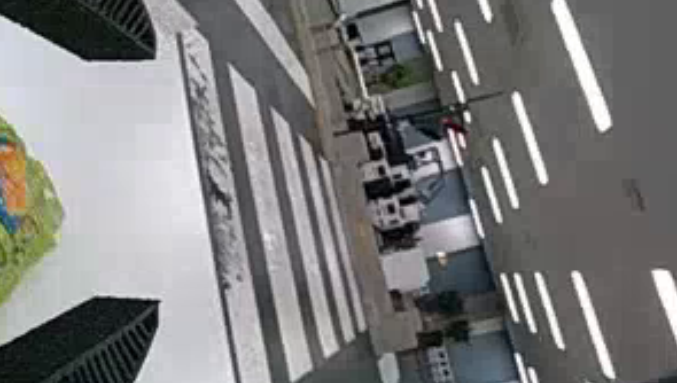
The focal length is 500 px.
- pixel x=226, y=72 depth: 347 cm
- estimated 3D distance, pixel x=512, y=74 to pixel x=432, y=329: 996 cm
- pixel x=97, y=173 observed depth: 51 cm
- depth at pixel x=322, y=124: 693 cm
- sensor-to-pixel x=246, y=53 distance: 416 cm
